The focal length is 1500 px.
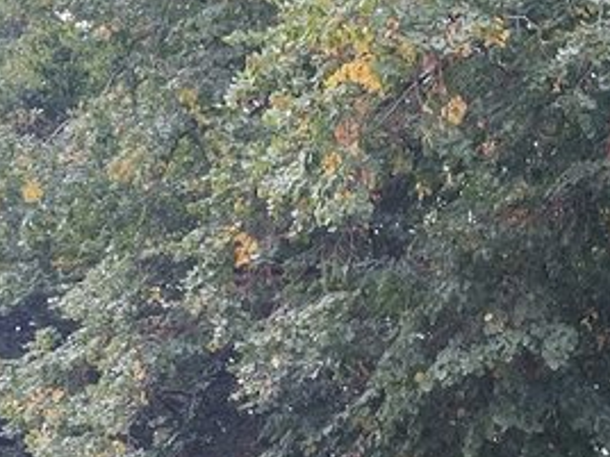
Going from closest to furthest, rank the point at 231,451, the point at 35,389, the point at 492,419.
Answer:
1. the point at 492,419
2. the point at 35,389
3. the point at 231,451

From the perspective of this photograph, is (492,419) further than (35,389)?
No

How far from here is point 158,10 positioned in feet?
34.7

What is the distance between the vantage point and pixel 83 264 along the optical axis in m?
12.4

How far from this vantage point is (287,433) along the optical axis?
1039cm

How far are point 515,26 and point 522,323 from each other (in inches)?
67.2

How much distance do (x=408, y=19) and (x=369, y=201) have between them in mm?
1319

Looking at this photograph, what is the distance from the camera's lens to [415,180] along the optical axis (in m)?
8.90

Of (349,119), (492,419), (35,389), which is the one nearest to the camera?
(349,119)

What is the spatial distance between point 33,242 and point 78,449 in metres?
3.06

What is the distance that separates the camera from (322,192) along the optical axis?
7.44m

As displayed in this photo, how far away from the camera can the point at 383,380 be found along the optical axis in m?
8.61

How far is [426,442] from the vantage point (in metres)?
9.43

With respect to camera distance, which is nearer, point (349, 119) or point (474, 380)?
point (349, 119)

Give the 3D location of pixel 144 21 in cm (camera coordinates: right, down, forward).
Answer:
(-112, -145, 1058)

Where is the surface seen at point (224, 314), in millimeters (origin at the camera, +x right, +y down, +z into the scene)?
(-517, 556, 9749)

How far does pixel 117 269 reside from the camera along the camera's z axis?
10579 millimetres

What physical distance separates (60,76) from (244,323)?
15.0ft

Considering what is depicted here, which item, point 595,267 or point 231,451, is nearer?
point 595,267

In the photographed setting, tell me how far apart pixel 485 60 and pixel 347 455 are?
347 centimetres

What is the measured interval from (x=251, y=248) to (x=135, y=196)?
1770mm

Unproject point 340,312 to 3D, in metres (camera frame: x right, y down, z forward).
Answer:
(0.21, 0.50, 8.88)

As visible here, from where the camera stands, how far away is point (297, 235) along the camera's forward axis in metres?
8.67
